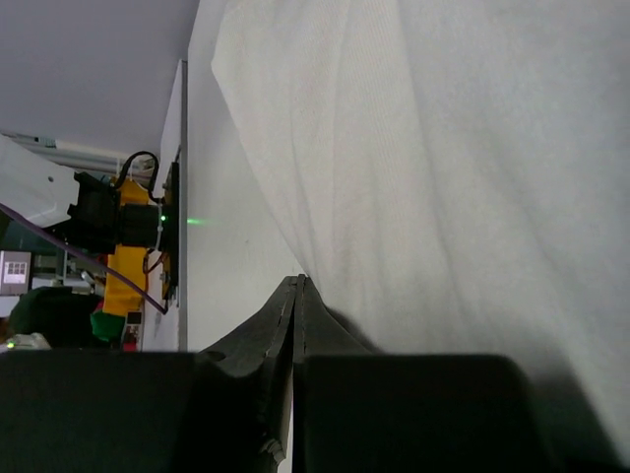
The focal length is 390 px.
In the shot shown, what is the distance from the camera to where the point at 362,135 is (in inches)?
5.45

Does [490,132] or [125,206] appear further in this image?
[125,206]

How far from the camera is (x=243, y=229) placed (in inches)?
10.43

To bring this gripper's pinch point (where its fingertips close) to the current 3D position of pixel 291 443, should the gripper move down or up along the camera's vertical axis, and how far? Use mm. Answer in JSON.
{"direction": "down", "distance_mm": 18}

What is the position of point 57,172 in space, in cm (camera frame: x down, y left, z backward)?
(-8.0, 29.7, -44.0)

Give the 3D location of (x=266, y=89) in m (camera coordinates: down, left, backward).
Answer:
(-0.088, 0.028, -0.221)

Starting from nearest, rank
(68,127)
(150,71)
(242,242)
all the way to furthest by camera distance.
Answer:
(242,242)
(150,71)
(68,127)

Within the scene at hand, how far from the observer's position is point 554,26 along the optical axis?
0.080 metres

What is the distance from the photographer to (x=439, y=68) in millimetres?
108

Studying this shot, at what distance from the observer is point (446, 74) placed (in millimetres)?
106

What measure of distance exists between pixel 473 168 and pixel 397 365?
0.246 ft

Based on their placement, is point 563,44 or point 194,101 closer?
point 563,44

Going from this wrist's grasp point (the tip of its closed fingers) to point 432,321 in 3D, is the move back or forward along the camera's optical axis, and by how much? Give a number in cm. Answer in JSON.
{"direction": "back", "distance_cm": 4.7}

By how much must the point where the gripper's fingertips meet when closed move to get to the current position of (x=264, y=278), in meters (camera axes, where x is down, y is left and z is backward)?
(0.004, 0.023, -0.073)

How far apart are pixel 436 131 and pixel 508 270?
4.4 centimetres

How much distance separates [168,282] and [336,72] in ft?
1.410

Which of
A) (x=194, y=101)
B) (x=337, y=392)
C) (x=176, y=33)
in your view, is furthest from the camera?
(x=176, y=33)

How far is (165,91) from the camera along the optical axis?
0.722 meters

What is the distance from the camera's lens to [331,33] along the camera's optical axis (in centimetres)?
16.4

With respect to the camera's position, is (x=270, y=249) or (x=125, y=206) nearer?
(x=270, y=249)

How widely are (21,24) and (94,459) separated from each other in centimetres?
78.6

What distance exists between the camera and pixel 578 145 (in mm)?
73

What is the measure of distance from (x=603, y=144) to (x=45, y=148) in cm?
98.9

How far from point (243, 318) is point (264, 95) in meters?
0.137

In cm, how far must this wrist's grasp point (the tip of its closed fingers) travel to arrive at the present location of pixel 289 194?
5.6

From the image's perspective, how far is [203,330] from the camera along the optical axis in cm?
34.8

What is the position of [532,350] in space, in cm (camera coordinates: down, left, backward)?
(2.2, -4.4, -7.8)
